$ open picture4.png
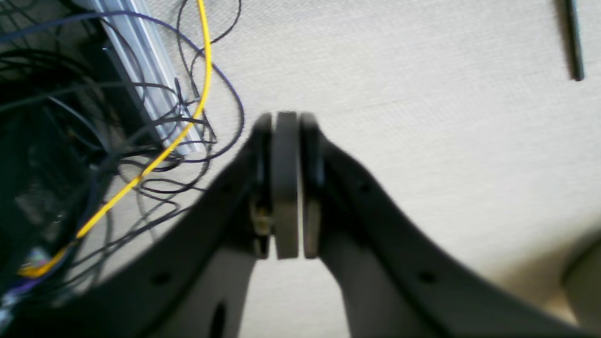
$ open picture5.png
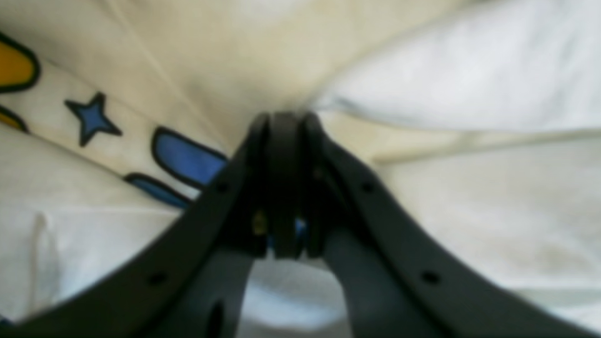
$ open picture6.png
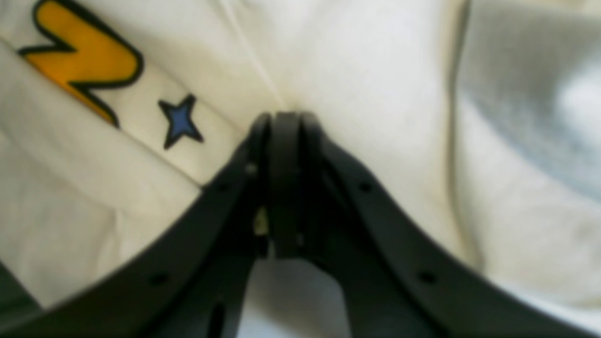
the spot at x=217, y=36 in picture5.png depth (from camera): 144 mm
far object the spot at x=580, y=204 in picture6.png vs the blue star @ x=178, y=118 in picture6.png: The blue star @ x=178, y=118 in picture6.png
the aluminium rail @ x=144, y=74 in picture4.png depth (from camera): 549 mm
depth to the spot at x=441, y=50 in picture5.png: 133 mm
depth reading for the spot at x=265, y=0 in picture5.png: 140 mm
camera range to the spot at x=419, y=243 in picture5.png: 67 mm
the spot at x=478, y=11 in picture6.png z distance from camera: 116 mm
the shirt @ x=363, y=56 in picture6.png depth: 126 mm
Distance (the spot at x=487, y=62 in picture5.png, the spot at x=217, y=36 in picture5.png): 110 mm
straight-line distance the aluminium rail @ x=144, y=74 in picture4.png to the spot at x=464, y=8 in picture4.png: 554 mm
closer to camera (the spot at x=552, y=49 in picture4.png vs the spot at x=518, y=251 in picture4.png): The spot at x=552, y=49 in picture4.png
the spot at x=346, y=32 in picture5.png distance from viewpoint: 145 mm
